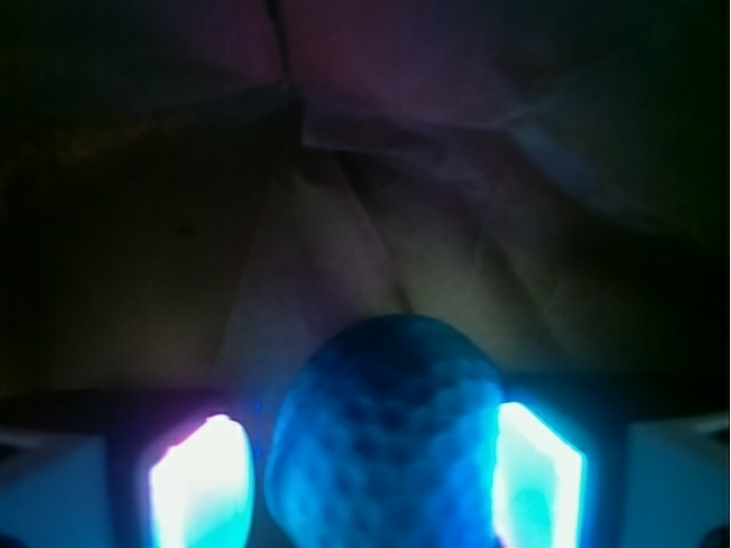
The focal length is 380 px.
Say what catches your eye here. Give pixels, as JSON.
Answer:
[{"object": "blue ball", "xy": [388, 441]}]

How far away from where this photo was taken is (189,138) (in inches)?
3.39

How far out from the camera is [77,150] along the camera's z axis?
0.09 m

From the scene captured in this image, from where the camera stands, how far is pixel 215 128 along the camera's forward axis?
3.41 inches

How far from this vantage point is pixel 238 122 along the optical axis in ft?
0.28
